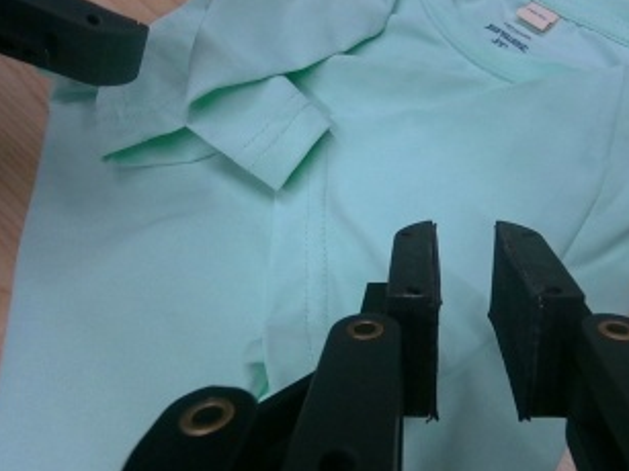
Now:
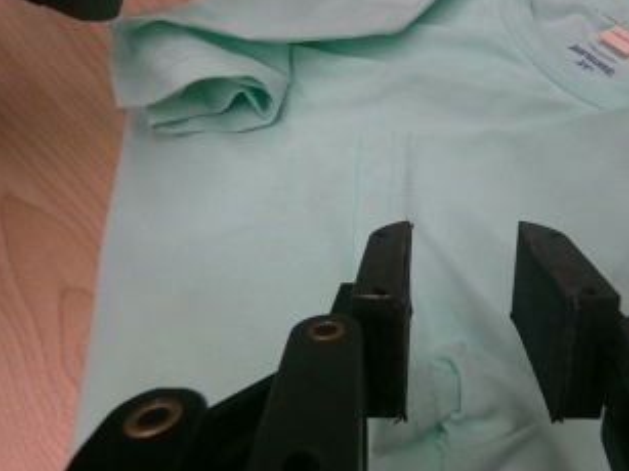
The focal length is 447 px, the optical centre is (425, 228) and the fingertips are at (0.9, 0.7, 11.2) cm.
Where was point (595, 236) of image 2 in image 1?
[507, 205]
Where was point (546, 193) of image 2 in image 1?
[464, 167]
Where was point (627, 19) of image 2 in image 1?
out of view
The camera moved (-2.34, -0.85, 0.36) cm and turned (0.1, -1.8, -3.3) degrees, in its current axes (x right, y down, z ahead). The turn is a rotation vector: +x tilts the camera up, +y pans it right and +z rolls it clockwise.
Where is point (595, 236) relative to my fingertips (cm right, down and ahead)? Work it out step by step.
Match in image 1: (507, 205)
Lens distortion: small
Corrected for the turn = (507, 205) rotated by (-0.1, 1.8, 3.3) degrees = (523, 211)
Parallax in x = 523 - 595 = -72 px
Pixels from centre = 523 - 425 = 98 px
Depth = (focal length × move right - pixels from centre × move ahead) / parallax = (447 × (-2.34) - 98 × 0.36) / (-72) = (-1045.98 - 35.28) / (-72) = -1081.26 / (-72) = 15.0 cm
Right of the camera = (x - centre x) × depth / focal length = (595 - 425) × 15.0 / 447 = 5.7 cm
Down from the camera = (y - centre y) × depth / focal length = (236 - 228) × 15.0 / 447 = 0.3 cm
From the fingertips = (right, down, depth) - fingertips = (5.7, 0.3, 15.0) - (0.9, 0.7, 11.2) = (4.8, -0.4, 3.8) cm
Between the fingers? no
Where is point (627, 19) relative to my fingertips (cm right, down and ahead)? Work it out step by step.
Match in image 1: out of view, so can't triangulate
Depth by eye ≈ 19.0 cm
Right of the camera ≈ 8.7 cm
Down from the camera ≈ -9.0 cm
From the fingertips = (right, down, depth) - fingertips = (8.7, -9.0, 19.0) - (0.9, 0.7, 11.2) = (7.8, -9.7, 7.8) cm
Between the fingers? no
